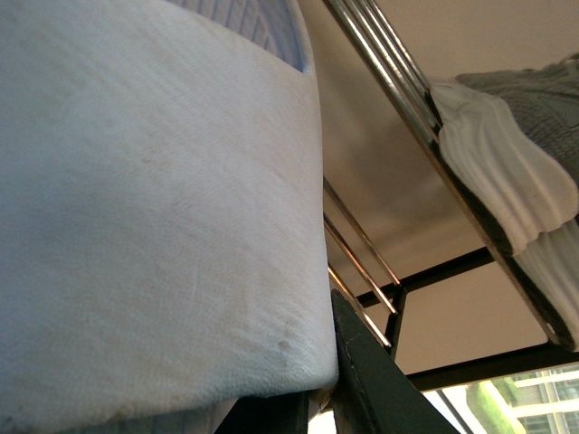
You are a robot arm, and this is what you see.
[request] Along the viewing direction, how far away is the surface at (331,382) (metres)?
[reply] The photo places the surface at (331,382) at a depth of 0.070 metres.
[request] Say the depth of the surface at (135,213). In metres, please.
[reply] The camera sees the surface at (135,213) at a depth of 0.058 metres.
[request] How far is the surface at (380,408) from me, looking through this camera (metres)?
[reply] The camera is separated from the surface at (380,408) by 0.060 metres.
[request] Please tell me the depth of the surface at (209,149) as seen from the camera. In metres, please.
[reply] Looking through the camera, the surface at (209,149) is about 0.064 metres away.
[request] distance from the surface at (135,213) to the surface at (209,149) (metres)?
[reply] The surface at (135,213) and the surface at (209,149) sit about 0.017 metres from each other.
[request] What is the depth value of the surface at (98,211) (metres)?
[reply] From where the picture was taken, the surface at (98,211) is about 0.057 metres away.
